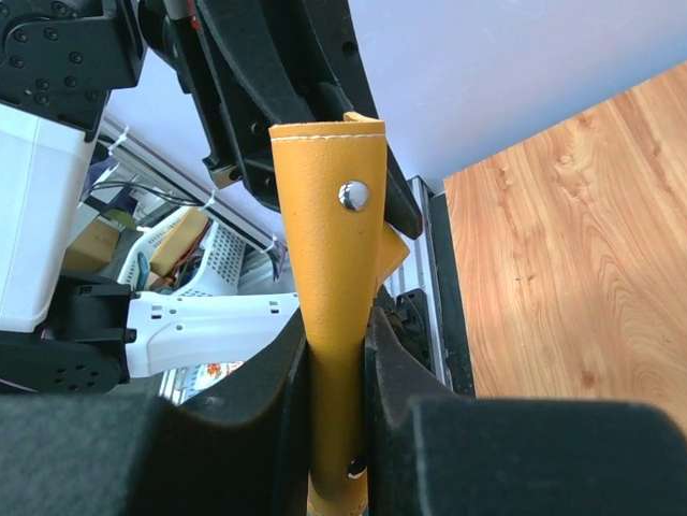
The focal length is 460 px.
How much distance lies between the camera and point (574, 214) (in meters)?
0.525

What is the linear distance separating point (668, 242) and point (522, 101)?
275 millimetres

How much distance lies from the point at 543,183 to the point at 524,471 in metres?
0.606

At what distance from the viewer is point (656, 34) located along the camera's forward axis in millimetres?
535

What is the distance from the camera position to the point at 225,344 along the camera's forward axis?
1.403 ft

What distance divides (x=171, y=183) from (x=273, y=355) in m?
0.681

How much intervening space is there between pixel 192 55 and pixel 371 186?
0.136 m

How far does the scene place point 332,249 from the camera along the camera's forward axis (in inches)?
4.10

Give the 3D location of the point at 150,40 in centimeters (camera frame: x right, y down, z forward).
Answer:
(-10.9, -12.3, 26.3)

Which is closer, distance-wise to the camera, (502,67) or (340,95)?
(340,95)

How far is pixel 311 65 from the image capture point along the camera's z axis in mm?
194

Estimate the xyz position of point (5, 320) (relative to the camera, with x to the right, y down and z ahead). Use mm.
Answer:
(-241, 45, 338)

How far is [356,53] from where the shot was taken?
0.199m

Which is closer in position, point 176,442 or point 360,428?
point 176,442

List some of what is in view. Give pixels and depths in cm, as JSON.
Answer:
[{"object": "snap stud", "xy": [350, 195], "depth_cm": 10.0}]

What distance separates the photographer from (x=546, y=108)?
62.1 cm

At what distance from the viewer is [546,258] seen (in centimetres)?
51.9

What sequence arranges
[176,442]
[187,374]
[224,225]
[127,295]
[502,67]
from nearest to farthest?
[176,442], [127,295], [502,67], [224,225], [187,374]
